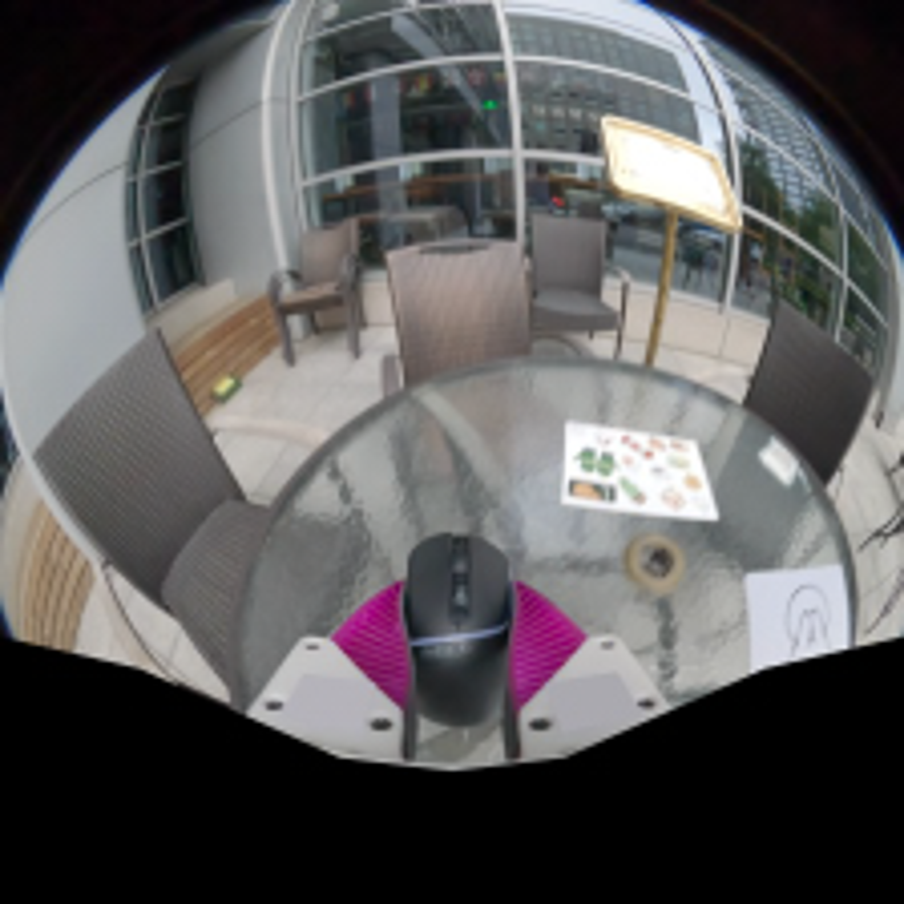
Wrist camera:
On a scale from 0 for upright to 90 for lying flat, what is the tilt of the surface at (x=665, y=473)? About 90 deg
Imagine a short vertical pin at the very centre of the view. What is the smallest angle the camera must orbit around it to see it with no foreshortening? About 42 deg
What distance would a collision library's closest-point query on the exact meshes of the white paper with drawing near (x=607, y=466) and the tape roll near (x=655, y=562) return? About 0.034 meters
